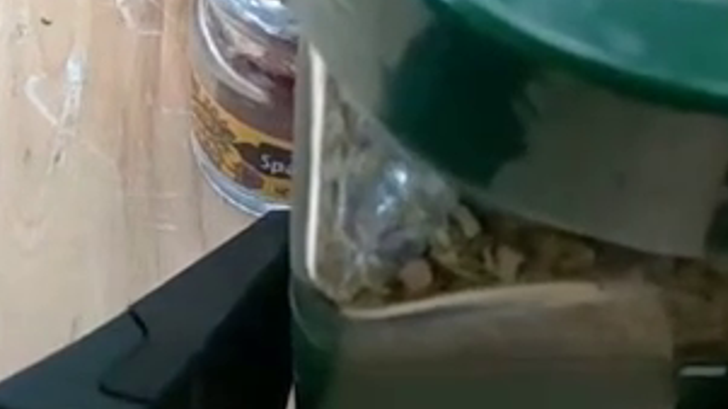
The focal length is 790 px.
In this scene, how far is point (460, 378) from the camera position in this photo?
0.235 ft

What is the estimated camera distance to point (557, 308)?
6.4 centimetres

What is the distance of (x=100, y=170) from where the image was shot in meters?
0.156

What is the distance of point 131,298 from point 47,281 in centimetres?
1.5

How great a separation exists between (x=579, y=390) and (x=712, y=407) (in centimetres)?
1.8

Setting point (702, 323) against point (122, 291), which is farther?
point (122, 291)

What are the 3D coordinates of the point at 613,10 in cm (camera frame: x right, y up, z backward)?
(1.4, 1.1, -4.4)

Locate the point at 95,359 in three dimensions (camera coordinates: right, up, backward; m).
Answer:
(-0.022, -0.013, -0.067)

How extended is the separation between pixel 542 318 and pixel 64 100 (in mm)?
128

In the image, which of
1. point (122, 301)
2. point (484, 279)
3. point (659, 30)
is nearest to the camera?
point (659, 30)

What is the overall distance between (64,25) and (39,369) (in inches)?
4.93

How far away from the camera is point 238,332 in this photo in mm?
76

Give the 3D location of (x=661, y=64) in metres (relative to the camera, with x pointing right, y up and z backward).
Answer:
(0.017, 0.008, -0.043)

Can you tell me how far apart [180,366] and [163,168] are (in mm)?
98

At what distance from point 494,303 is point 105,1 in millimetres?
143

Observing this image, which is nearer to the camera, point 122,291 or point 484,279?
point 484,279

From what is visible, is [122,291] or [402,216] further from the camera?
[122,291]

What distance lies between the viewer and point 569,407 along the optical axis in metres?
0.078

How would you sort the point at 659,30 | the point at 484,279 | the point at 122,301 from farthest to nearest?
the point at 122,301 > the point at 484,279 > the point at 659,30

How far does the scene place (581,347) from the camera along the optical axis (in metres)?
0.066

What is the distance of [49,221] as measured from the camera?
14.9 cm

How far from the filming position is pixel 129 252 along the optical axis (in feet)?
0.486

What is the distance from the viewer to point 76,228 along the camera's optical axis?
149mm
